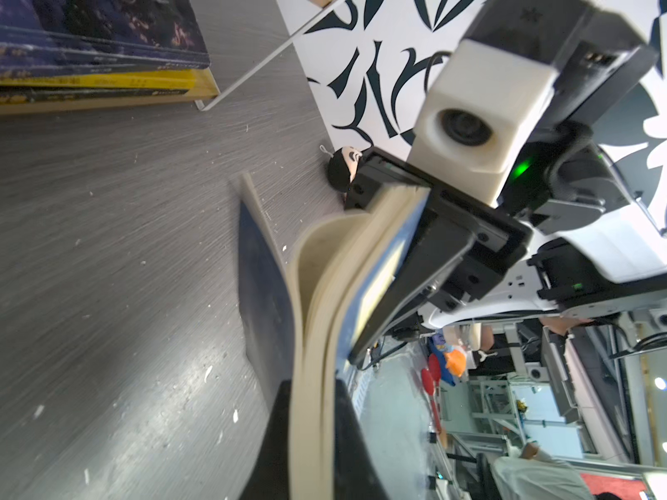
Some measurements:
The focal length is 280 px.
- How far do you have to raise or lower the gripper, in its own frame, to point straight at the yellow book seen at 167,78? Answer in a sentence.
- Moving 0.097 m up aligns it.
- How far ahead of the fingertips, in the direction they point, is the yellow book seen at 167,78? Tell me briefly.
- About 0.237 m, forward only.
- need to line the fingers up with the yellow book seen at 167,78, which way, left or right? Tell me briefly.
- Left.
